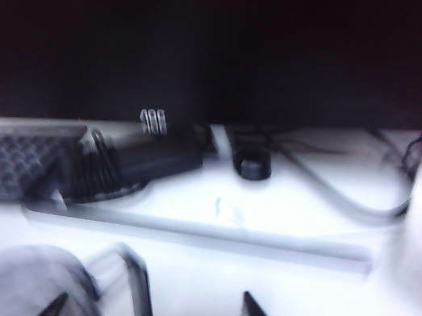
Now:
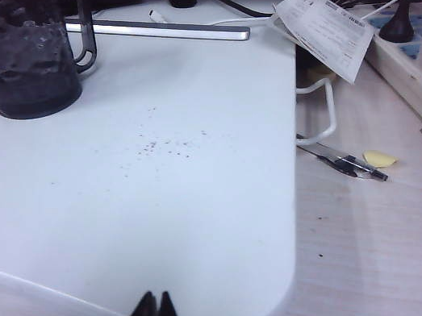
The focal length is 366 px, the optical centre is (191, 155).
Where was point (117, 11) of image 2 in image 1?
[169, 188]
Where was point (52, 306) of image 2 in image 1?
out of view
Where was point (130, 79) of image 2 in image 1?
out of view
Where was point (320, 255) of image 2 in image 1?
out of view
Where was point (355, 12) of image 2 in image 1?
out of view
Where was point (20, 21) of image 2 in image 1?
out of view
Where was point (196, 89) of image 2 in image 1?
out of view
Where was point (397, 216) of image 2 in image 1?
out of view
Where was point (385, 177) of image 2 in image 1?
out of view
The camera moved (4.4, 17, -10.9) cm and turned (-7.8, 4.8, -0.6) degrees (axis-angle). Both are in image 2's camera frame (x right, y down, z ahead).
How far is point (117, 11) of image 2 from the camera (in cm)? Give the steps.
Match in image 1: (169, 188)
Lens distortion: small
Without the rotation = (169, 188) rotated by (7.8, -4.8, 0.6) degrees = (138, 138)
Disparity in y = 138 - 11 = 127 px
Pixels from centre = 138 - 155 = -17 px
Depth = (focal length * move down - pixels from centre * move ahead) / disparity = (366 * 17 - (-17) * (-10.9)) / 127 = (6222 - 185.3) / 127 = 6036.7 / 127 = 47.5 cm
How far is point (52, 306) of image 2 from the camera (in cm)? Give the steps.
Match in image 1: out of view, so can't triangulate
Depth by eye ≈ 18.2 cm
